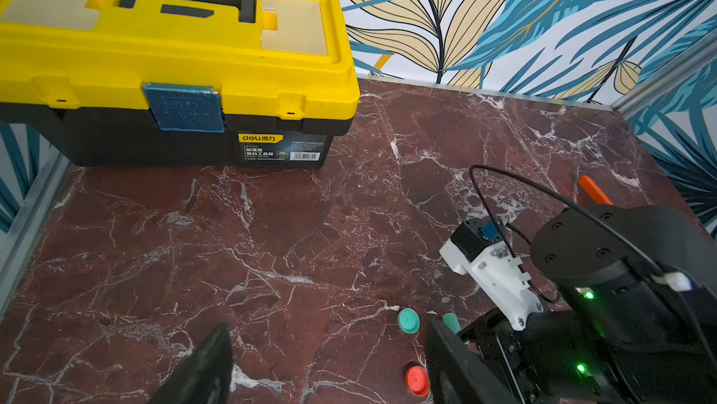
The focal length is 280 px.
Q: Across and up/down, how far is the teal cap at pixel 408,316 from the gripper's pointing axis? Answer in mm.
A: 99 millimetres to the right, 218 millimetres down
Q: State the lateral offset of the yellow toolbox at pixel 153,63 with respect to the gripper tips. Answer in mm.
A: 158 millimetres to the left
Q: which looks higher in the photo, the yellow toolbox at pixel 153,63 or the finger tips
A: the yellow toolbox at pixel 153,63
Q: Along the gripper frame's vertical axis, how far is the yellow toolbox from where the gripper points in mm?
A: 61 millimetres up
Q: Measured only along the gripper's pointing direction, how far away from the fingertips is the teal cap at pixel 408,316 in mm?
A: 174 millimetres
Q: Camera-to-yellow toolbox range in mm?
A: 247 millimetres
